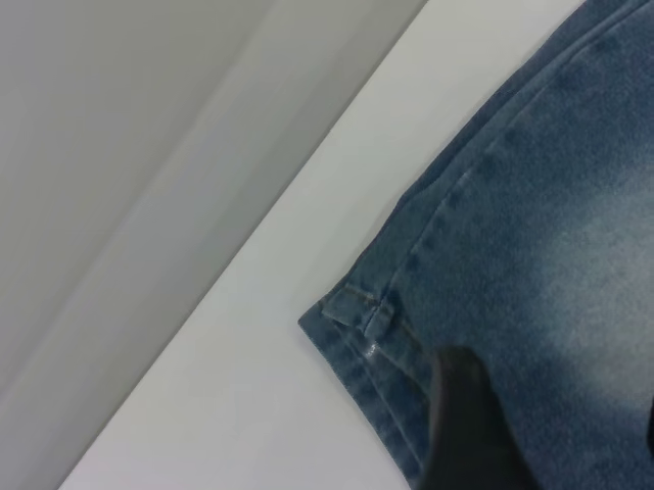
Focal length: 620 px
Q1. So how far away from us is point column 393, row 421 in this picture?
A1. 30.0 centimeters

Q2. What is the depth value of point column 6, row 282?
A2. 33.5 centimeters

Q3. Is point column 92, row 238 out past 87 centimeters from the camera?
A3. No

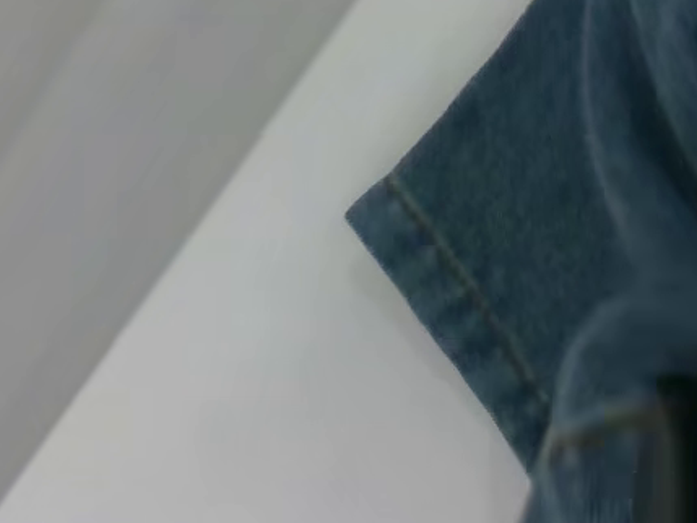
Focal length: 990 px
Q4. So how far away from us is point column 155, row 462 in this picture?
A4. 30.8 centimeters

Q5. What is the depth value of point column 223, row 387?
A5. 30.1 centimeters

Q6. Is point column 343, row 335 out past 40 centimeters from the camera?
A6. No

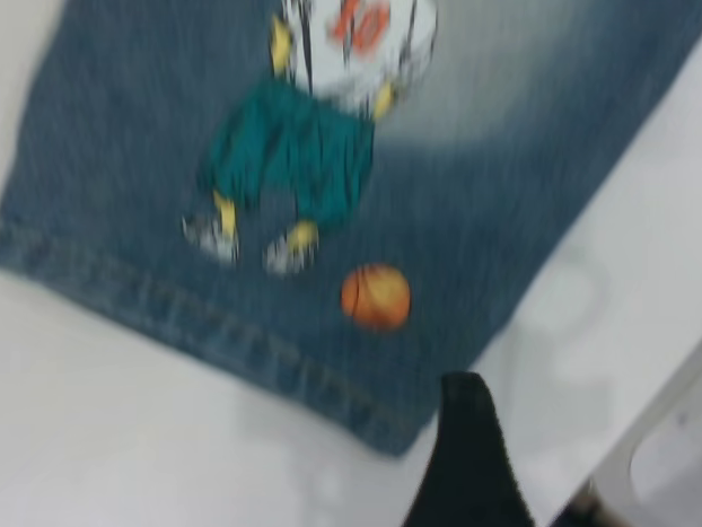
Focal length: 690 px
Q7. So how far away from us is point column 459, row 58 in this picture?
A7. 28.3 centimeters

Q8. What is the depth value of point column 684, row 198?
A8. 29.6 centimeters

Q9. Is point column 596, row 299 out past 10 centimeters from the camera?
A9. Yes

